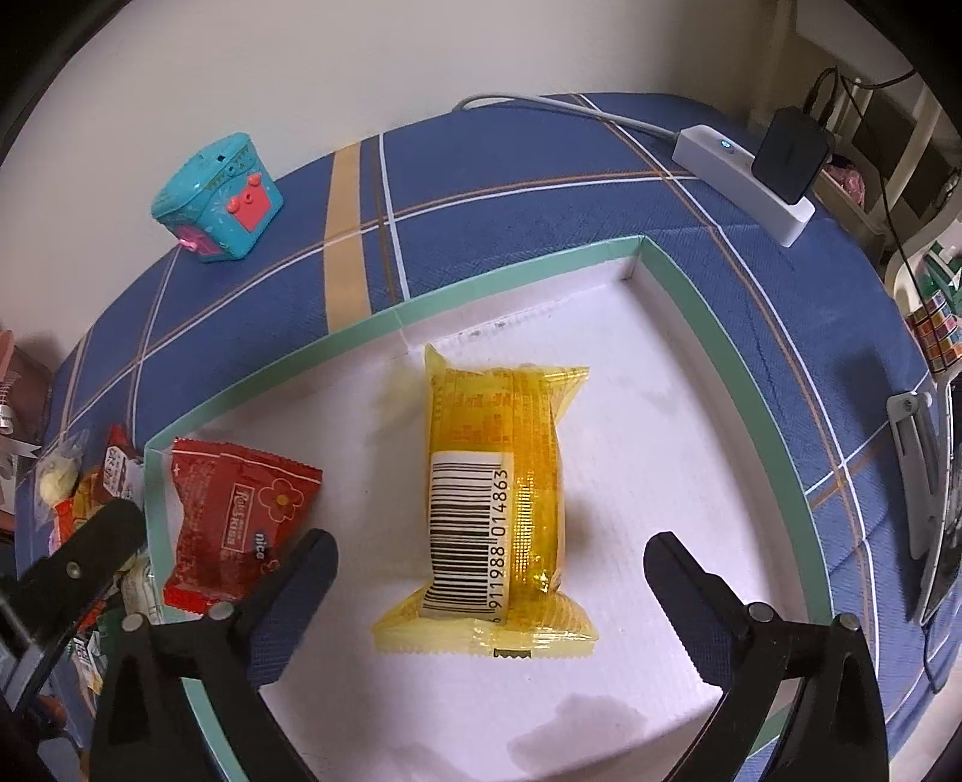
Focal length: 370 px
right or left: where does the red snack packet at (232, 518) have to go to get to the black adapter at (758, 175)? Right.
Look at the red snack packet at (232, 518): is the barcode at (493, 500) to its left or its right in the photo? Right.
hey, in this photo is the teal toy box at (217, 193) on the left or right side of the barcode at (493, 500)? Left.
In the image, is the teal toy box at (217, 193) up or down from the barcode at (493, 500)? Up.
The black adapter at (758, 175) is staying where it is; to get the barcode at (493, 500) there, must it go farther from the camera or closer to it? Farther.
